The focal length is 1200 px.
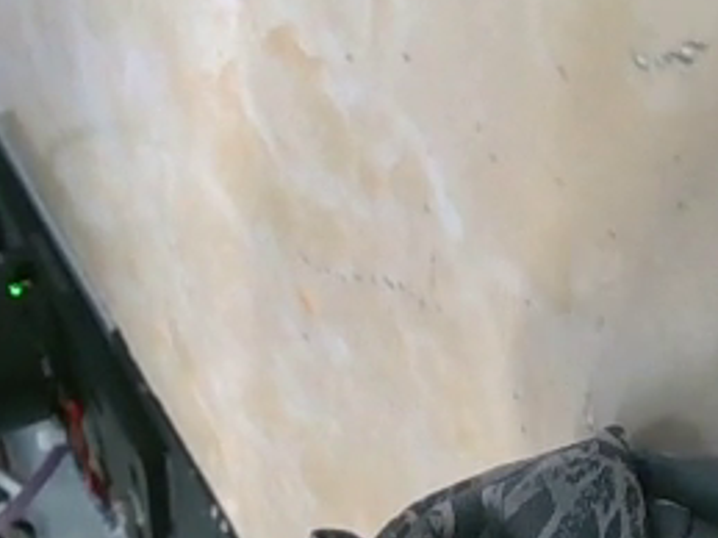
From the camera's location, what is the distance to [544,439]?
17.0 cm

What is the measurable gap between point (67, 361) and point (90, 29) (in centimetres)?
15.3

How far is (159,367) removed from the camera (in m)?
0.37

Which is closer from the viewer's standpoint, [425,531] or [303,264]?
[425,531]

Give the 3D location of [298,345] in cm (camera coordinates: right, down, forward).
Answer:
(-1.2, 1.6, 25.0)

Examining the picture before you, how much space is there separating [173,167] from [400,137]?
0.399 feet

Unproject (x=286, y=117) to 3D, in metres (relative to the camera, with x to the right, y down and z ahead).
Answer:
(-0.013, -0.026, 0.219)

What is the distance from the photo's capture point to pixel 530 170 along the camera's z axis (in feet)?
0.50

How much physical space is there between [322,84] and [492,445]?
66 mm

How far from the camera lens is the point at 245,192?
25.2 cm

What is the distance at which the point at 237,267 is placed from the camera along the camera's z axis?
0.895ft

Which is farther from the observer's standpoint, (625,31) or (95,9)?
(95,9)

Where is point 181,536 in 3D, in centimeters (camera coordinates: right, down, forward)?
(-6.0, 9.1, 40.2)

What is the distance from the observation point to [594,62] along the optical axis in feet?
0.44

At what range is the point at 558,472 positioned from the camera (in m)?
0.14

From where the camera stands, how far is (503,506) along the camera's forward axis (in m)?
0.15

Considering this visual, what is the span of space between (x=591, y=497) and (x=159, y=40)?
0.17 m

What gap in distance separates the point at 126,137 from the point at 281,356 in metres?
0.09

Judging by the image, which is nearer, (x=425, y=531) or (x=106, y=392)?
(x=425, y=531)

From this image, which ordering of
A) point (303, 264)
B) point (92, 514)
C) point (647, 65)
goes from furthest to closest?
point (92, 514), point (303, 264), point (647, 65)

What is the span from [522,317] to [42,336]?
0.31 m

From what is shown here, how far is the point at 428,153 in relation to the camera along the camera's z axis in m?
0.18

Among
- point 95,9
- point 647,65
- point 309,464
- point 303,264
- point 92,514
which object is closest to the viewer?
point 647,65
